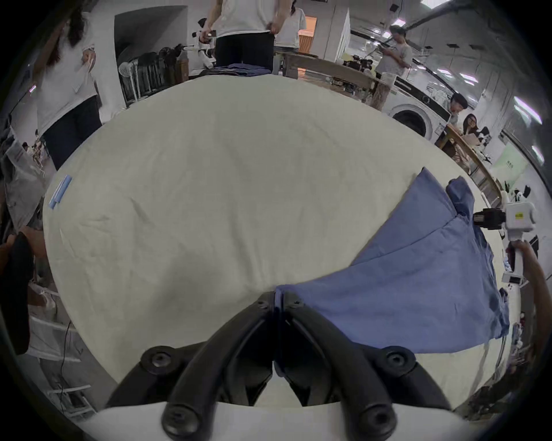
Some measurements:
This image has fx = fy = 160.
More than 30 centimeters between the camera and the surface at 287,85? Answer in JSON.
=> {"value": true}
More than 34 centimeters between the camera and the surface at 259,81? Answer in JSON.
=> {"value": true}
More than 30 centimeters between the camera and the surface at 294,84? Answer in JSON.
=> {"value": true}
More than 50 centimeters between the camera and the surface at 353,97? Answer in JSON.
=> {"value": true}
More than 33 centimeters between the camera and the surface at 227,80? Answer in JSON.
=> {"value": true}
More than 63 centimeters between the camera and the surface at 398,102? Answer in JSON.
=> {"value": true}
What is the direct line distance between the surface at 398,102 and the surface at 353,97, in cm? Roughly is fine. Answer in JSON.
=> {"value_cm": 55}
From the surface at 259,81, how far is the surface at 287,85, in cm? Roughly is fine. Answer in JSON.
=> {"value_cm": 12}
